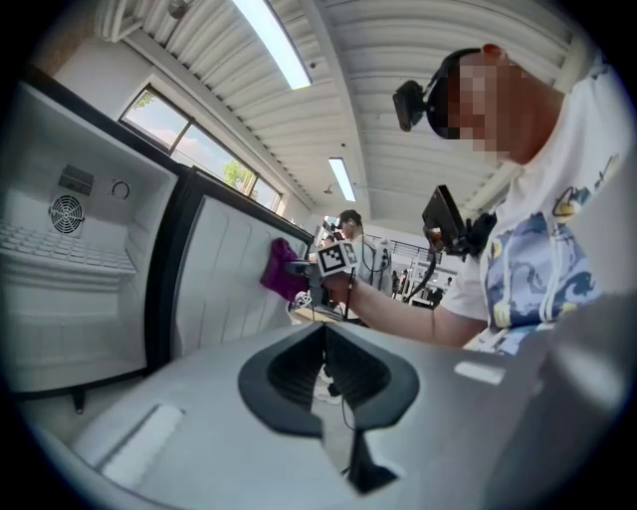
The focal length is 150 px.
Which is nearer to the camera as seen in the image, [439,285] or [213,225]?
[213,225]

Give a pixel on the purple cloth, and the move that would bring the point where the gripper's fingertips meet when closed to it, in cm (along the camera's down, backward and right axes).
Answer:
[284,272], offset (1.0, -29.6, -10.9)

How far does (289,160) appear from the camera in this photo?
107.12 inches

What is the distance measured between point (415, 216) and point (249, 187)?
12.104ft

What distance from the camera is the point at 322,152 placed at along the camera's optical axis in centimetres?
223.6

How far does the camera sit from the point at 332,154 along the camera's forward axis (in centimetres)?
221.7

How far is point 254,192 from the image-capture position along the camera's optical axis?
3.006 metres

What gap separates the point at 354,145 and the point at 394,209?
196.5cm

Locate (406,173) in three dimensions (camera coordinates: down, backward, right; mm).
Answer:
(-1176, -2016, 1336)

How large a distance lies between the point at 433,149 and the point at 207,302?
7.836ft

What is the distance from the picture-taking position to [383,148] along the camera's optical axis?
1.728 metres

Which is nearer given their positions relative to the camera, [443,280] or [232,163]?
[232,163]

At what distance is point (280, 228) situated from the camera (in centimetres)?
38.4

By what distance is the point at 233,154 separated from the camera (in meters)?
2.286

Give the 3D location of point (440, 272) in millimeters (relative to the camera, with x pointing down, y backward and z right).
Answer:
(586, -3205, 3029)

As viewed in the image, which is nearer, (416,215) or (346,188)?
(346,188)

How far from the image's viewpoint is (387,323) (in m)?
0.286

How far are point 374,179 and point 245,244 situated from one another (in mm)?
2726
